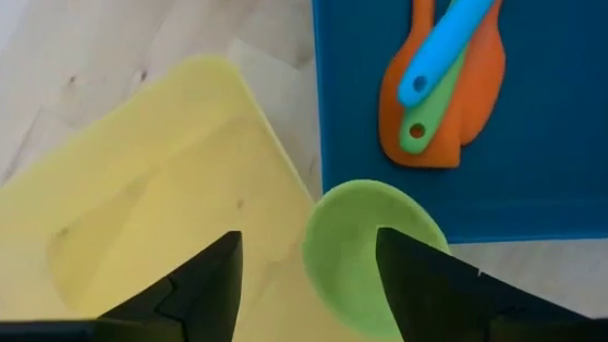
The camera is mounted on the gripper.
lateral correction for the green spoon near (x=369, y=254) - Right
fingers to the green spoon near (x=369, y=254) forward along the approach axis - 0.7 centimeters
